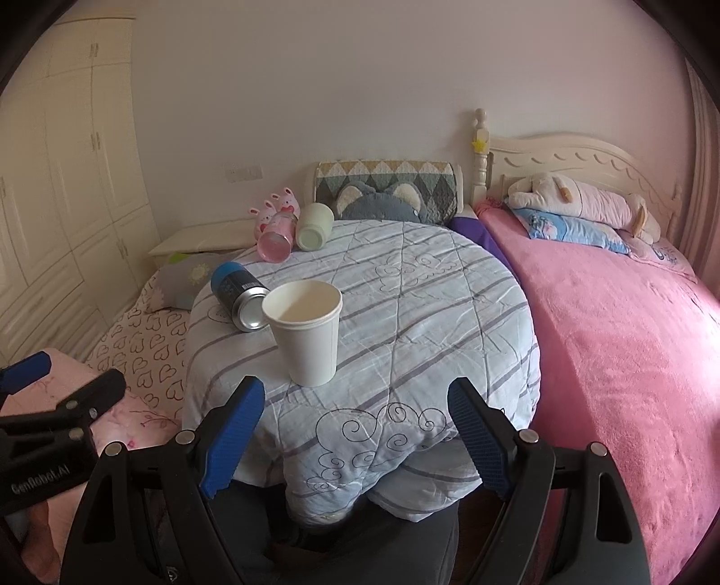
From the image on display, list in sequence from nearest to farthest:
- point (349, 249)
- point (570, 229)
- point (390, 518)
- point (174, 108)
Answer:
point (390, 518) < point (349, 249) < point (570, 229) < point (174, 108)

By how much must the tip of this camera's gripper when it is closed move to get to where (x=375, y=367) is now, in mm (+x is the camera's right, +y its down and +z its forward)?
(22, 27, 164)

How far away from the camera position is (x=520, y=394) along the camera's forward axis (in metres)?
0.32

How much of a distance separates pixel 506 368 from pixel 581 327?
455mm

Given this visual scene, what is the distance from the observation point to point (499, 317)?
34.3cm

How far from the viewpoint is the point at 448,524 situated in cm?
30.9

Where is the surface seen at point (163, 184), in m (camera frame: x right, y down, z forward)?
(-1.394, -0.909, 1.525)

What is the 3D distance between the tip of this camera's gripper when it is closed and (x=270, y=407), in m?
0.17

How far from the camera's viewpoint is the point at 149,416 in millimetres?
531

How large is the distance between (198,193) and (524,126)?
2016mm

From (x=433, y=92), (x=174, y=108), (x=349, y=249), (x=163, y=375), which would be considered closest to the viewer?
(x=349, y=249)

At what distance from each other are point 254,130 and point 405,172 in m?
0.89

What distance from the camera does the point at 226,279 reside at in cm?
35.9

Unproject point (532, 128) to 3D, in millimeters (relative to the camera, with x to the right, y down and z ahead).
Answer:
(916, -928, 987)

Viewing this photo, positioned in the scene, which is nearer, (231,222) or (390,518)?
(390,518)

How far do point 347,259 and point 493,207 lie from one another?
1102mm

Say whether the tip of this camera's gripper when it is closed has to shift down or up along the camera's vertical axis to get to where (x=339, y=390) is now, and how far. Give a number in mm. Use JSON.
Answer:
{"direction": "down", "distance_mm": 46}

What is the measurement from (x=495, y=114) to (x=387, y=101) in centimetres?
54.7

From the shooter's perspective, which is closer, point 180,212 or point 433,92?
point 433,92

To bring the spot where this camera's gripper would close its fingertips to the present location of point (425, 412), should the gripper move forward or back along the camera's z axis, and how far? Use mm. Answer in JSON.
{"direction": "forward", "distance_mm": 119}

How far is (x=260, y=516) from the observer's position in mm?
352

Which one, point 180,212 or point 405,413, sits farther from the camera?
point 180,212

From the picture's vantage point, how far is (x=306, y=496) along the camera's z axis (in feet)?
0.93

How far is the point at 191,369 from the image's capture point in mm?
329

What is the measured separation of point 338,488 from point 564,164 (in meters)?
1.67

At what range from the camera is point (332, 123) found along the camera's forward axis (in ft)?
3.94

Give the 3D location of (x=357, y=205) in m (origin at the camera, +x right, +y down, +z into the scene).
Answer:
(0.012, -0.435, 1.121)
